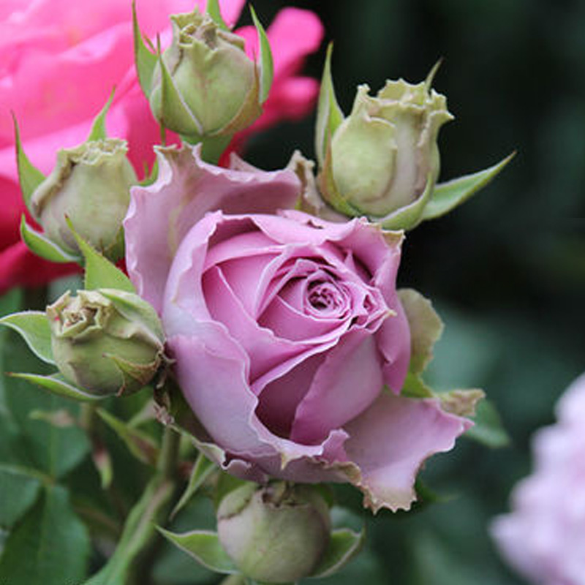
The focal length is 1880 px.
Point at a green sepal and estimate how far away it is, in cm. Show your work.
Pixel: (327, 112)
Edge pixels: (321, 166), (331, 43)
Apparent span = √((331 - 321)² + (166 - 43)²) = 123 px
Actual span ≈ 2.3 cm
Depth = focal length · actual span / apparent span = 1880 · 2.3 / 123 = 35.2 cm
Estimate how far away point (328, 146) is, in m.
0.335
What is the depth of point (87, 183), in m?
0.325
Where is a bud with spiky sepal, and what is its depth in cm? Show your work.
Pixel: (386, 156)
Edge pixels: (317, 123), (469, 196)
Apparent span = √((469 - 317)² + (196 - 123)²) = 169 px
Actual span ≈ 3.0 cm
Depth = focal length · actual span / apparent span = 1880 · 3.0 / 169 = 33.4 cm
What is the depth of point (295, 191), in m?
0.328
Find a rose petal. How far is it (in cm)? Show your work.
Pixel: (190, 206)
Edge pixels: (127, 247), (287, 170)
Apparent span = √((287 - 127)² + (247 - 170)²) = 178 px
Actual span ≈ 3.0 cm
Depth = focal length · actual span / apparent span = 1880 · 3.0 / 178 = 31.7 cm
